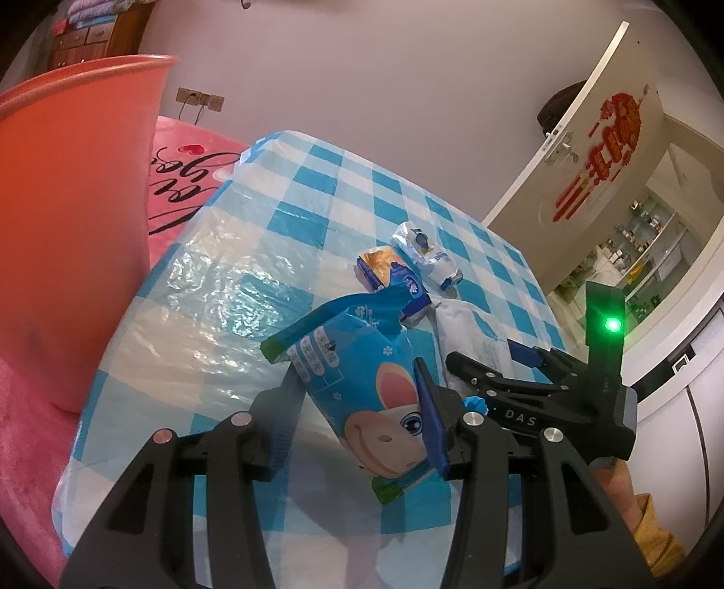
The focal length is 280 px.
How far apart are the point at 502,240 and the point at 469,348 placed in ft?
1.547

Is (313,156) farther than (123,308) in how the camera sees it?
Yes

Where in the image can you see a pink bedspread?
(190, 177)

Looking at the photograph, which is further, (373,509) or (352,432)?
(373,509)

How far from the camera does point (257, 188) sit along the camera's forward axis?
0.879ft

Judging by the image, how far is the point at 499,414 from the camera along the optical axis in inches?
5.73

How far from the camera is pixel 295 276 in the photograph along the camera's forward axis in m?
0.216

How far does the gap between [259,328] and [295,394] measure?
8.8cm

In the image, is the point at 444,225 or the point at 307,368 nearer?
the point at 307,368

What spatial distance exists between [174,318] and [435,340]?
0.692ft

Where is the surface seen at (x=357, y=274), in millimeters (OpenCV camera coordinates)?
(-1, -19, 253)

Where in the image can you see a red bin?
(68, 204)

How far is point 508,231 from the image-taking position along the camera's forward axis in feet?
3.903

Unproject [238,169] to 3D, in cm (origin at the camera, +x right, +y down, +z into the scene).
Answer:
(-13.9, -14.6, 27.7)

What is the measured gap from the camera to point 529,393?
0.509 ft

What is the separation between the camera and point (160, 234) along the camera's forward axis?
29.5cm

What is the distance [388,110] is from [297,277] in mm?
1337

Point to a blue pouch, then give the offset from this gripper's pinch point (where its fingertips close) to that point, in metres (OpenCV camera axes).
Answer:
[362,376], offset (0.002, -0.006, -0.036)

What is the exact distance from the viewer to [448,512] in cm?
14.0

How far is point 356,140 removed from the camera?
1299mm
